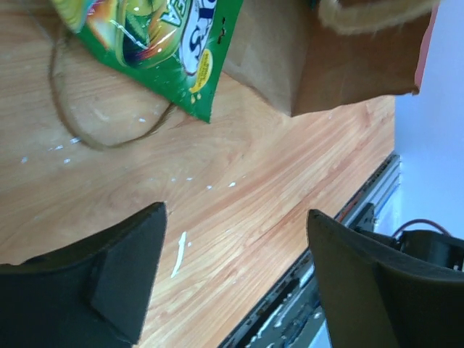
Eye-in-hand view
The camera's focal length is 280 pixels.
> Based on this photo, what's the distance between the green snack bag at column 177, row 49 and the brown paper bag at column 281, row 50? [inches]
Just about 5.3 in.
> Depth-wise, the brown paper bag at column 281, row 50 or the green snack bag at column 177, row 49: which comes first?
The green snack bag is closer to the camera.
